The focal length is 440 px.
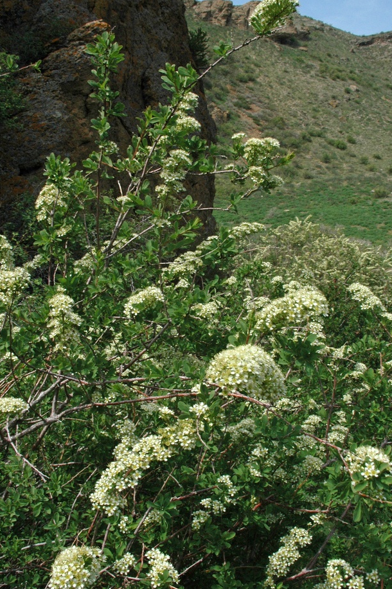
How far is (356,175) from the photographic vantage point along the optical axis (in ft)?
96.6

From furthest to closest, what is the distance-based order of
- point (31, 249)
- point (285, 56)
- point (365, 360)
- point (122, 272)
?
point (285, 56), point (31, 249), point (365, 360), point (122, 272)

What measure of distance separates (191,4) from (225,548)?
5202cm

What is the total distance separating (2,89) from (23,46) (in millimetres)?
1150

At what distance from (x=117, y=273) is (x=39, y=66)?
5.36 metres

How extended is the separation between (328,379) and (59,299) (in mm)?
1792

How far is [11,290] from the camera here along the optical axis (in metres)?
1.87

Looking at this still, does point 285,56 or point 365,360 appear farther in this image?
point 285,56

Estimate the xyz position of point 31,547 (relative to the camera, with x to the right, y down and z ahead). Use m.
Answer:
(-0.77, 1.19, 2.10)

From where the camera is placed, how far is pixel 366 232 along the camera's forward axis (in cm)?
1807

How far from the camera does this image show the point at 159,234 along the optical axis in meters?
2.48

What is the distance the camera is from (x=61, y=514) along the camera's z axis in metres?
2.04

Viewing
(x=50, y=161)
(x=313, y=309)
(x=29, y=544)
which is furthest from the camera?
(x=50, y=161)

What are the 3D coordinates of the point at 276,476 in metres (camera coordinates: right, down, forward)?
(0.42, 0.95, 2.31)

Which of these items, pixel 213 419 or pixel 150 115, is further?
pixel 150 115

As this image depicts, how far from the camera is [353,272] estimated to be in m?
9.34

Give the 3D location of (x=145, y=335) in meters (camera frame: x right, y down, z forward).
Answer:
(-0.29, 0.24, 2.54)

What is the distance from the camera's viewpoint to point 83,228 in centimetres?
282

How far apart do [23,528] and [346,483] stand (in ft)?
5.56

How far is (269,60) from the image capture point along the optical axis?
41.4 metres

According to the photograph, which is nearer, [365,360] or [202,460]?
[202,460]

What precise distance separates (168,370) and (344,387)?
1825mm

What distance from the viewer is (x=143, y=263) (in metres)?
2.56
